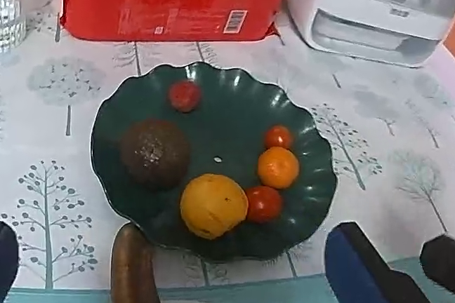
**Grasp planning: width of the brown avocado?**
Approx. 0.059 m.

